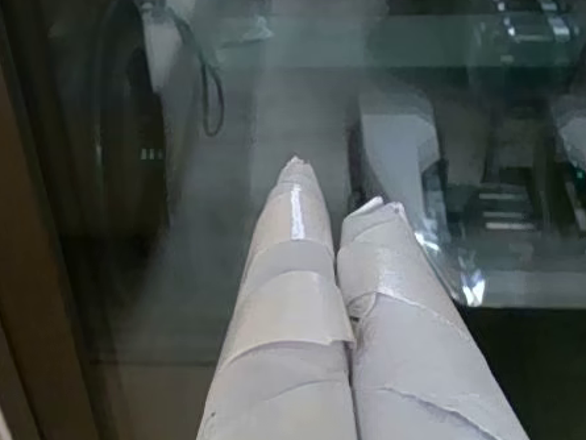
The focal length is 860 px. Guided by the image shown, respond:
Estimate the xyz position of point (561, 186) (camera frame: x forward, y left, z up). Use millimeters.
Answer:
(714, -221, 25)

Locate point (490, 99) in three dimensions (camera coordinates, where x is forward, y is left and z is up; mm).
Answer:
(664, -150, 89)

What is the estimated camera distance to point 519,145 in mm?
689

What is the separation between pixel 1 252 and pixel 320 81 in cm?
31.1

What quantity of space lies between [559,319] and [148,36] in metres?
0.461

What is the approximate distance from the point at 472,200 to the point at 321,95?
0.534 ft

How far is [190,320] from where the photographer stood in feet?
2.700

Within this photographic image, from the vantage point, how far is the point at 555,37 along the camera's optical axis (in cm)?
63.0

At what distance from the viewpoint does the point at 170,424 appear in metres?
0.932

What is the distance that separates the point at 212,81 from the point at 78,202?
0.167 metres

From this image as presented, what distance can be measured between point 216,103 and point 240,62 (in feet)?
0.133

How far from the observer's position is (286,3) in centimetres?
61.7

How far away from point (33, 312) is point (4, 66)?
0.258 metres

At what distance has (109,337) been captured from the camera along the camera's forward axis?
2.749ft

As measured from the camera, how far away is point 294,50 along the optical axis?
640 millimetres

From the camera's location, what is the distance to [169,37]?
0.634m

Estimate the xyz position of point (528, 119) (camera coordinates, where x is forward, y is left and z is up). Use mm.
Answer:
(675, -182, 75)

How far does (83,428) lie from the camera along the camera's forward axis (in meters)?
0.902
